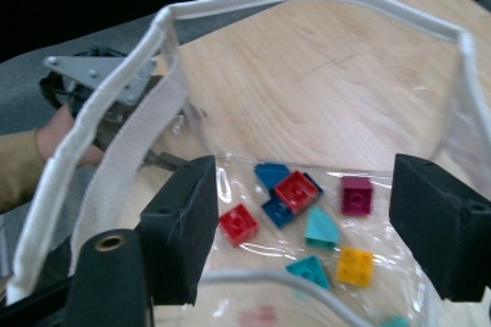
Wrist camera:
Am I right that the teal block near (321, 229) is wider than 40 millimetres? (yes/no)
no

